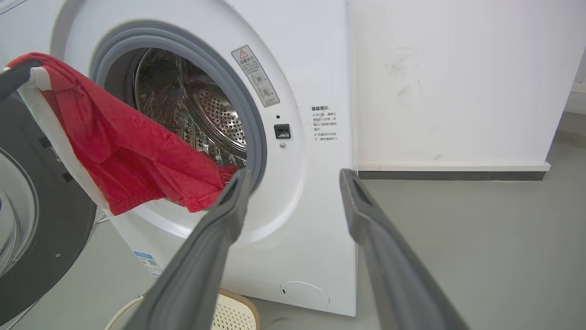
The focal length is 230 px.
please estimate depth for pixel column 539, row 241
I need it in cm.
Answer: approximately 59.7 centimetres
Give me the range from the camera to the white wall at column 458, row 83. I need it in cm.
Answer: approximately 71.5 centimetres
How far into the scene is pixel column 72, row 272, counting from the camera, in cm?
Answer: approximately 79.5 centimetres
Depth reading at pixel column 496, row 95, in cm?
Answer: approximately 69.9 centimetres
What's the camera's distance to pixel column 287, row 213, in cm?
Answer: approximately 39.6 centimetres
